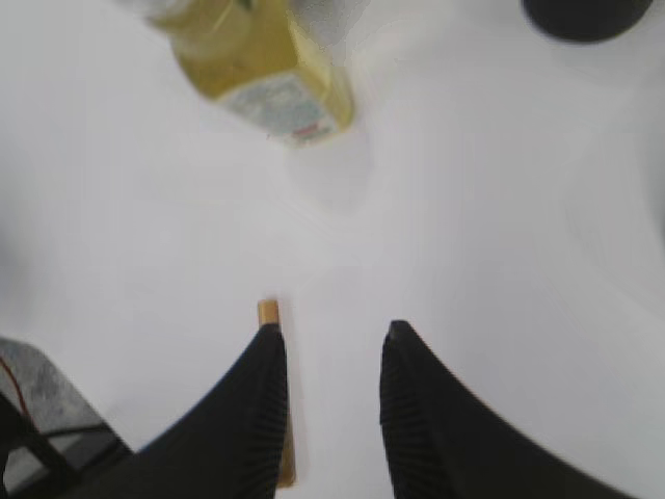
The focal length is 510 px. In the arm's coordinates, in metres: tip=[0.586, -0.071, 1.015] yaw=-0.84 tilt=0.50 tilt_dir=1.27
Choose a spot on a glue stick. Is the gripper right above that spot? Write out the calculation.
Glue stick: pixel (269, 312)
Spot straight below the gripper: (417, 268)
Gap right in the picture ≈ -0.101 m
Gap up in the picture ≈ -0.030 m
Picture right, in the arm's axes = (cos(yaw), sin(yaw)) = (cos(-0.84), sin(-0.84)) = (0.667, -0.745)
Picture up, in the arm's axes = (-sin(yaw), cos(yaw)) = (0.745, 0.667)
Move = gap right · picture right + gap up · picture up = -0.101 · (0.667, -0.745) + (-0.030) · (0.745, 0.667) = (-0.090, 0.055) m
Target = tip + move = (0.586, -0.071) + (-0.090, 0.055) = (0.496, -0.016) m
Distance to move = √((-0.090)² + 0.055²) = 0.105 m
Lined up (within 0.02 m)? 0.105 ≥ 0.02, so no
